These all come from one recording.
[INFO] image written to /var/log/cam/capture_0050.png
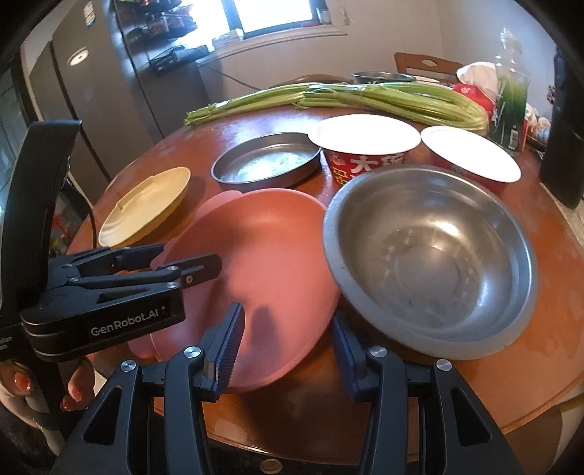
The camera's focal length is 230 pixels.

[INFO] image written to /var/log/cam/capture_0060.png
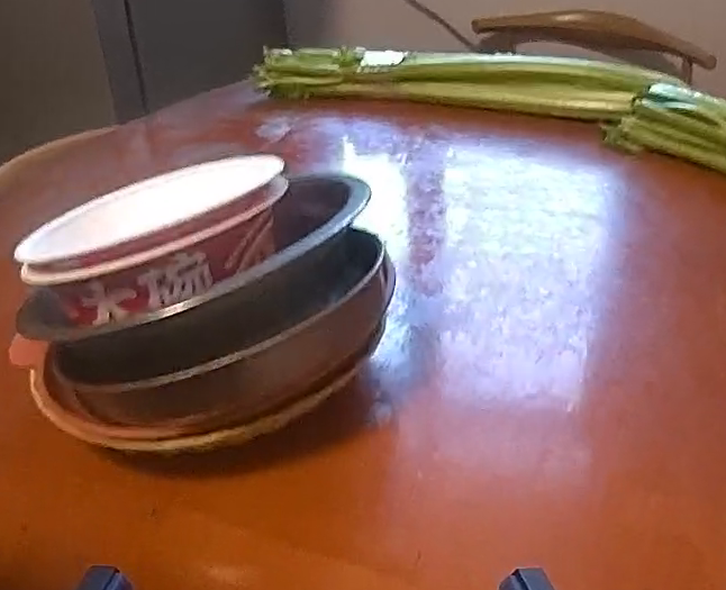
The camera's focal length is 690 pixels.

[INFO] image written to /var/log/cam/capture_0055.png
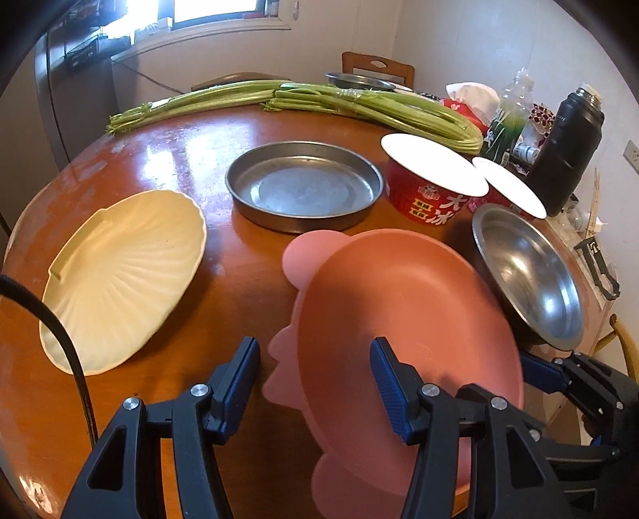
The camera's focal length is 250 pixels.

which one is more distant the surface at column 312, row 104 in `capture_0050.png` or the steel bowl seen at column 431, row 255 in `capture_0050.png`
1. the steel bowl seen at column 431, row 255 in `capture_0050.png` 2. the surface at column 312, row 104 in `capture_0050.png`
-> 2. the surface at column 312, row 104 in `capture_0050.png`
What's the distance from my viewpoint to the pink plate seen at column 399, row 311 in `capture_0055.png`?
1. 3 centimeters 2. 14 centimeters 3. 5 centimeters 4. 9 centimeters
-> 2. 14 centimeters
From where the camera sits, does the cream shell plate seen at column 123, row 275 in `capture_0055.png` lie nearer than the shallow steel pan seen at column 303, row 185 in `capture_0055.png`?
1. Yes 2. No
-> 1. Yes
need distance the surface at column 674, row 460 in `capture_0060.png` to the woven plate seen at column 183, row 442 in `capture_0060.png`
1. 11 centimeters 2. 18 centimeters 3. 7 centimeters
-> 2. 18 centimeters
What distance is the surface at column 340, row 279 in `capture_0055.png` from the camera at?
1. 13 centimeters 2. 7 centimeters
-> 1. 13 centimeters
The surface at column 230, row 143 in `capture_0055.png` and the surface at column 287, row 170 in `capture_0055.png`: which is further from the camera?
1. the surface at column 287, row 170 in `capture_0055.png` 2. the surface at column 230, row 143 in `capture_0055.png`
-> 2. the surface at column 230, row 143 in `capture_0055.png`
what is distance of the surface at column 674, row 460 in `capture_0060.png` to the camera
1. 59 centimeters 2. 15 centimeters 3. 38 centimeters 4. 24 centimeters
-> 4. 24 centimeters
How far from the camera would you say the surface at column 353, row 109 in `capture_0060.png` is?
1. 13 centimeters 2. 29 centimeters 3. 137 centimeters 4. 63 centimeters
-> 4. 63 centimeters
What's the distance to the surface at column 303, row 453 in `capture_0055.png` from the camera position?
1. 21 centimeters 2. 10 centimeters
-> 2. 10 centimeters
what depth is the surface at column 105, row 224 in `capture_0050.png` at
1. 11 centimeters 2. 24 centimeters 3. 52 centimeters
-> 2. 24 centimeters
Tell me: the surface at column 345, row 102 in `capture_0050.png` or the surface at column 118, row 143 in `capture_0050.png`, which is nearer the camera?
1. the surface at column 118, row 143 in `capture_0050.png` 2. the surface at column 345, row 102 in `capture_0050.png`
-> 2. the surface at column 345, row 102 in `capture_0050.png`
